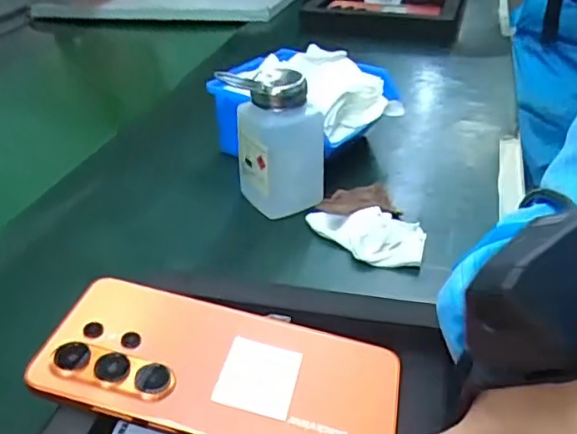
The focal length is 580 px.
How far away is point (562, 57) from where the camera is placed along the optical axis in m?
1.11

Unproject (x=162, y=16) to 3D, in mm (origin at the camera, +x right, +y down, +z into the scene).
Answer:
(-233, -370, 1065)

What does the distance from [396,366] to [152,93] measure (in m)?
1.05

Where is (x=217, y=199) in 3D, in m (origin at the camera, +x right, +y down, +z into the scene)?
(-0.060, -0.014, 0.487)

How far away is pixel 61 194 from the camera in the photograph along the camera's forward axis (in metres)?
0.47

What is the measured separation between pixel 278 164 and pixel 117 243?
0.478 feet

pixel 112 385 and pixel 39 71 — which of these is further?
pixel 39 71

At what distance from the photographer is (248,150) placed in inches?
17.16

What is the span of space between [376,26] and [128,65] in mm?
559

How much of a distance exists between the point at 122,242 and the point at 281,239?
131mm

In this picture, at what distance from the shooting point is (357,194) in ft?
1.54

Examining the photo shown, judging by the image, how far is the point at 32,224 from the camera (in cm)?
43.9

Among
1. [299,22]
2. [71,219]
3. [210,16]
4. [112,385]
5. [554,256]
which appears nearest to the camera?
[554,256]

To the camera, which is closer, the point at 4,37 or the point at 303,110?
the point at 303,110

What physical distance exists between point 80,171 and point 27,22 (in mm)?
829

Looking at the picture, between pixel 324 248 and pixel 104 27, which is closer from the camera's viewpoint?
pixel 324 248

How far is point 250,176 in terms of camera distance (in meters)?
0.45

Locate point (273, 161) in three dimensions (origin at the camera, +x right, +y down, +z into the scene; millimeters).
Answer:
(-11, -40, 418)

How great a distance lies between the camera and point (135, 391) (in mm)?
263

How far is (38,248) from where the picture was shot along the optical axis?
1.398 feet

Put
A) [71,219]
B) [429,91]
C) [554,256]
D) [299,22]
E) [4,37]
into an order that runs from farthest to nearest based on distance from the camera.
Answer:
1. [4,37]
2. [299,22]
3. [429,91]
4. [71,219]
5. [554,256]

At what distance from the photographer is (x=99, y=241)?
1.488 feet

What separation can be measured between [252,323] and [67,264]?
189mm
